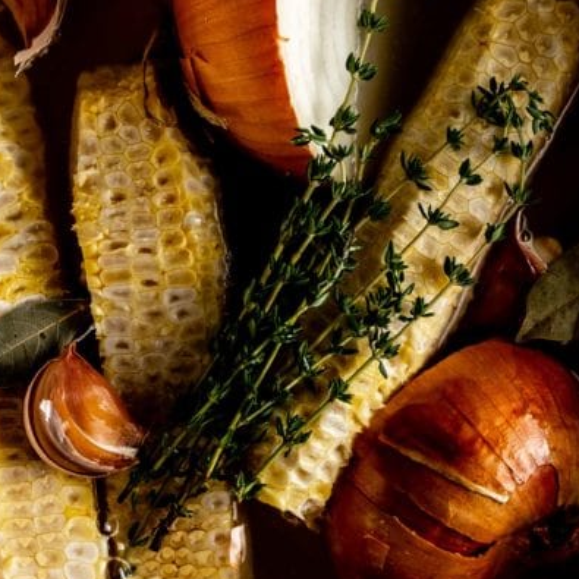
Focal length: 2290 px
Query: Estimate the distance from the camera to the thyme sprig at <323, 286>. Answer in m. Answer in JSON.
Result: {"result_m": 0.485}
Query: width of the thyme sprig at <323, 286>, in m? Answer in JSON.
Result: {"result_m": 0.034}
